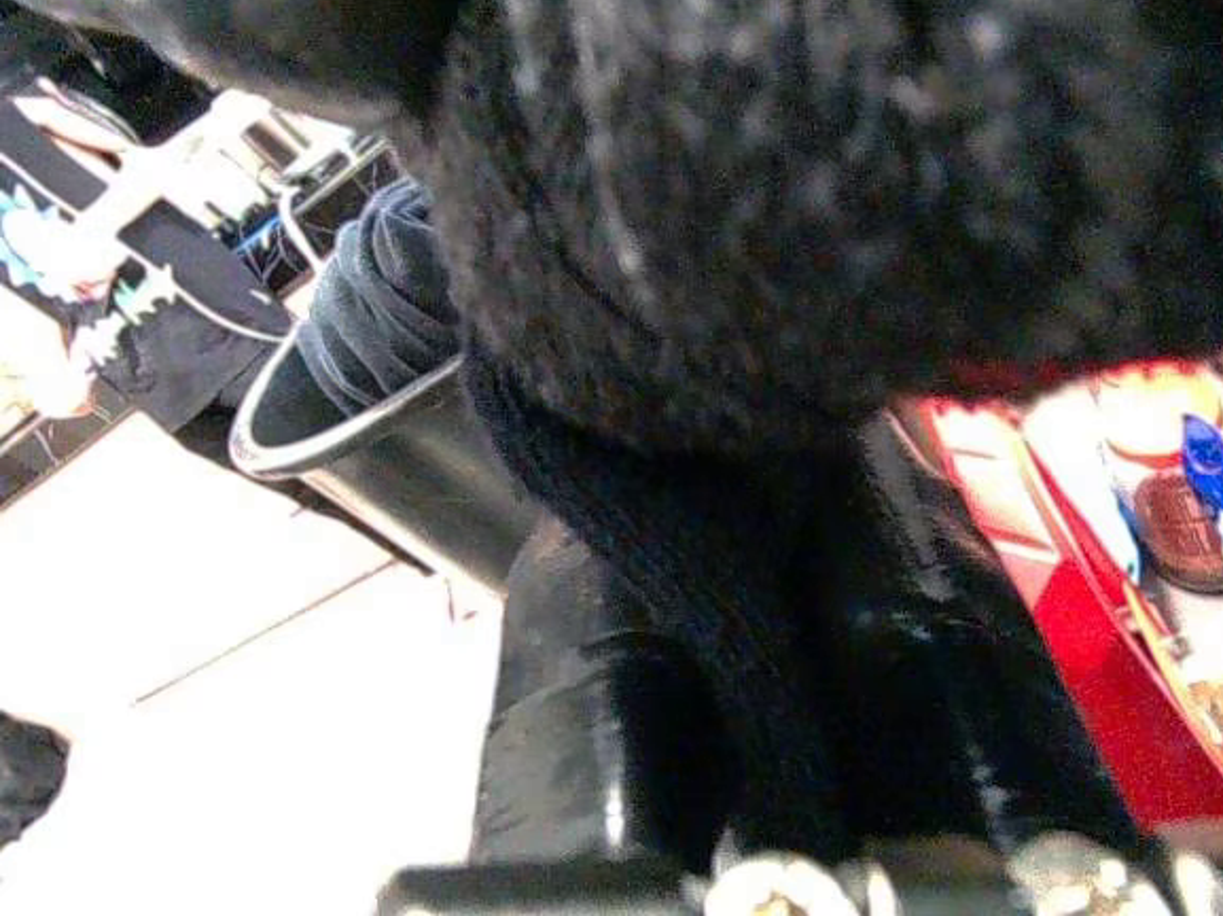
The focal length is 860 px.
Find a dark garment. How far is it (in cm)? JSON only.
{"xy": [384, 323], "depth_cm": 34.5}
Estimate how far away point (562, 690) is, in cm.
5.5
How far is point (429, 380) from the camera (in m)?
0.35
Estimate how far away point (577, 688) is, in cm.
5.4
